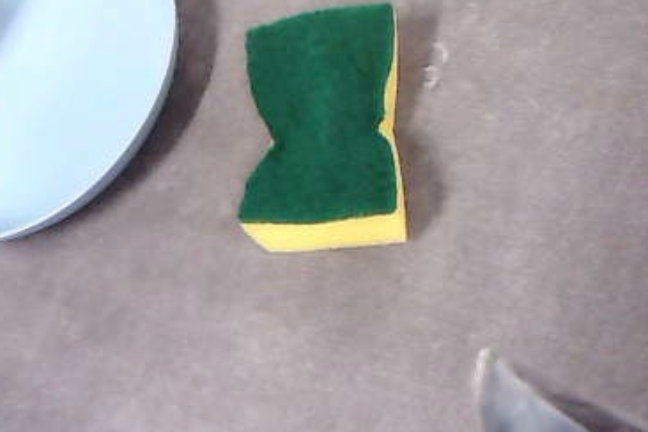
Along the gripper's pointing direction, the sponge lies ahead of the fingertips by 7.2 inches.
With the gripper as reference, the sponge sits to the right.
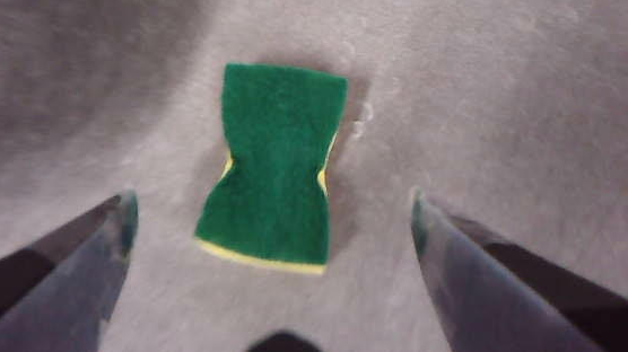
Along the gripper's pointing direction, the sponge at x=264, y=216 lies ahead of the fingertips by 3.9 inches.
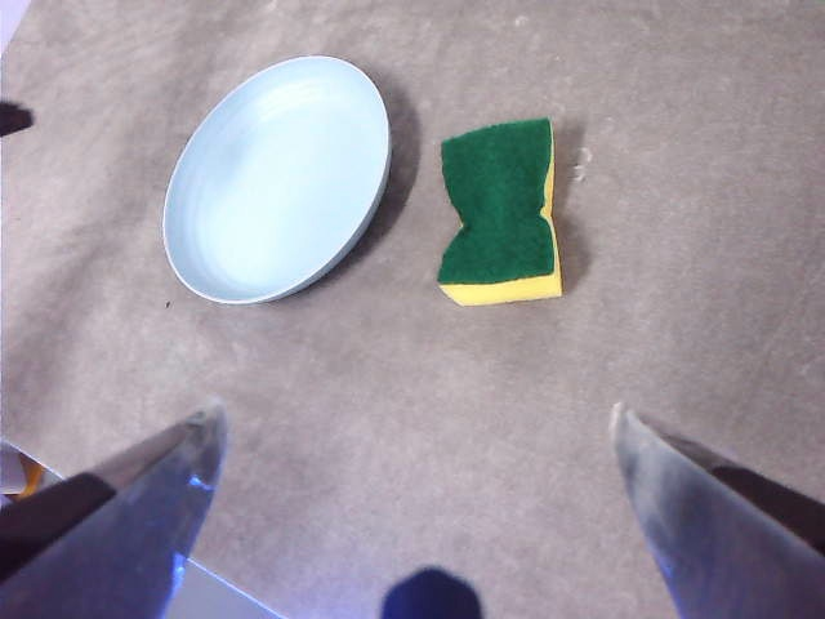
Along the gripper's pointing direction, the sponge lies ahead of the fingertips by 7.3 inches.
